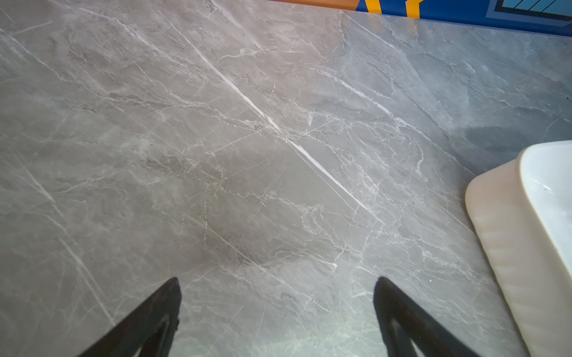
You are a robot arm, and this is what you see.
Is the surface at (x=71, y=331) nearer to the camera than the surface at (x=444, y=163), or the other way round? -> The surface at (x=71, y=331)
How much distance separates the camera from the surface at (x=470, y=199)? -> 22.4cm
Would you say the surface at (x=379, y=105) sits under 60cm away from the camera? -> Yes
What's the depth to the surface at (x=221, y=254)? -> 17.8cm
Quick one: the surface at (x=504, y=214) nearer the lens than the surface at (x=210, y=325)? -> No
